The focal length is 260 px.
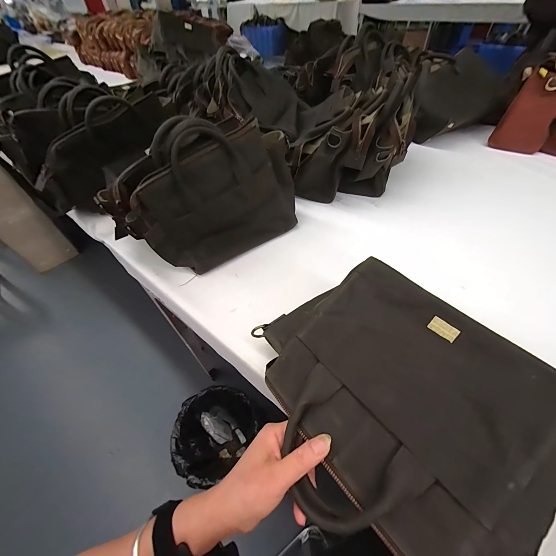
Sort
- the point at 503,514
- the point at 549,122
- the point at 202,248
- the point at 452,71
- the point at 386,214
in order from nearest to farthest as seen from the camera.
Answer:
the point at 503,514
the point at 202,248
the point at 386,214
the point at 549,122
the point at 452,71

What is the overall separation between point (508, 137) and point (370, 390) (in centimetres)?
82.9

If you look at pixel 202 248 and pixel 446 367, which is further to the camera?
pixel 202 248

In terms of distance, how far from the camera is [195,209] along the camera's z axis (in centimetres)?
44.5

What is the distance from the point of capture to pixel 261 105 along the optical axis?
0.670m

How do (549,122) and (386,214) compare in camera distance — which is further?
(549,122)

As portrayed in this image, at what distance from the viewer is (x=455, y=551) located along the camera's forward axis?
21.3cm

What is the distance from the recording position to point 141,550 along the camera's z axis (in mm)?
242

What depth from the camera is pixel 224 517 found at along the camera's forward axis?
0.783ft

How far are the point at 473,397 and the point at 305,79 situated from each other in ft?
2.781

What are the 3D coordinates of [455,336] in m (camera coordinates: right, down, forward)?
(0.188, 0.062, 0.276)

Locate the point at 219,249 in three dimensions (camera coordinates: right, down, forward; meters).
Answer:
(-0.111, -0.055, 0.497)

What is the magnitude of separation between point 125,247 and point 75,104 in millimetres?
300

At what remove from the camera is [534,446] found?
0.720 ft

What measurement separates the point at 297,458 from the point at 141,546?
16.7 cm

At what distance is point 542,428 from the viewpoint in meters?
0.222

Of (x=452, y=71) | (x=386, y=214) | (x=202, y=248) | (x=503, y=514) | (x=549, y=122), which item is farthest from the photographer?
(x=452, y=71)

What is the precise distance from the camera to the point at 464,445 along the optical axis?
23.6cm

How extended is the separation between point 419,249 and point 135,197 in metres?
0.509

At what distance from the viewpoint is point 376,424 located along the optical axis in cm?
26.1

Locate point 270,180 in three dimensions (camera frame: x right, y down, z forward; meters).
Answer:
(-0.014, -0.185, 0.495)

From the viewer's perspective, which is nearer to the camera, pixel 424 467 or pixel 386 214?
pixel 424 467

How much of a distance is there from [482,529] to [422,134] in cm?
83.5
